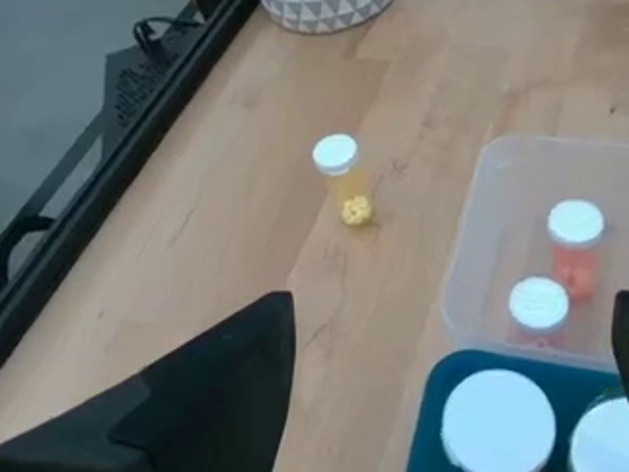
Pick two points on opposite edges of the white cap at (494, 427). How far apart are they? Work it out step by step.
Real span ≈ 4.3 cm
Edges: (443, 427), (554, 427)
Span in the image = 554 − 443 = 111 px
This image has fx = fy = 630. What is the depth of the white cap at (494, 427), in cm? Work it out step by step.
Distance from the camera = focal length × real span ÷ span in the image = 630 × 4.3 ÷ 111 = 24.4 cm
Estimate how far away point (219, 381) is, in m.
0.074
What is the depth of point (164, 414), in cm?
6.5
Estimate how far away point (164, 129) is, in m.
0.501
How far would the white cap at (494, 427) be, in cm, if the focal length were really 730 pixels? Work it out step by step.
Distance from the camera = focal length × real span ÷ span in the image = 730 × 4.3 ÷ 111 = 28.3 cm
